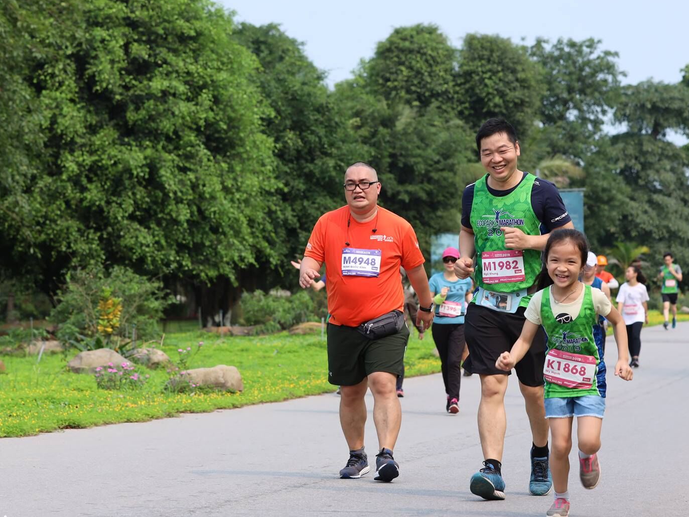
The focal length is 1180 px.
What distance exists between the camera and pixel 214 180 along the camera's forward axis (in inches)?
1394

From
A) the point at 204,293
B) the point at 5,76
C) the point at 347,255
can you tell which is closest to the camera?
the point at 347,255

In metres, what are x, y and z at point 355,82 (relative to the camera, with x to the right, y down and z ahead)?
(0.58, -9.15, 61.44)

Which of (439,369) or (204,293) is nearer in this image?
(439,369)

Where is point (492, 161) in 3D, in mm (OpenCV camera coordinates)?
(931, -607, 7398)

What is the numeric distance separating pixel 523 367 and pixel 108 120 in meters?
29.4

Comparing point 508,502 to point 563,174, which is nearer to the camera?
point 508,502

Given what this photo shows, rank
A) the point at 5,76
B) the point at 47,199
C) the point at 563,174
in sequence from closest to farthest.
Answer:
the point at 5,76 < the point at 47,199 < the point at 563,174

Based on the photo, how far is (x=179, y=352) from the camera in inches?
606

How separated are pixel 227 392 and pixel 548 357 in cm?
842

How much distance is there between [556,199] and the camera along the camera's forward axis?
7464 millimetres

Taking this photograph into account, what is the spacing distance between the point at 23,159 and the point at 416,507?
2237cm

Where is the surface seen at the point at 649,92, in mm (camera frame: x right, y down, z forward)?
(18218, -9952, 70140)

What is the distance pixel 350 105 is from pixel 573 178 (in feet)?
61.5

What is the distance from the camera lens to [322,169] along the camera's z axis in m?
45.7

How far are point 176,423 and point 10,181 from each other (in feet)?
55.8

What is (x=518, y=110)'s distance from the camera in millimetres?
60786

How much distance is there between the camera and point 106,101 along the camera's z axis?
35490mm

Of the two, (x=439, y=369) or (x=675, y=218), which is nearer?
(x=439, y=369)

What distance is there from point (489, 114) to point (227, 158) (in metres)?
26.2

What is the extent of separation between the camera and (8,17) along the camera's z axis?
25.4 metres

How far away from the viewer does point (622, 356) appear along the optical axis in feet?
21.9

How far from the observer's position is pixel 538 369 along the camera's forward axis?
748cm
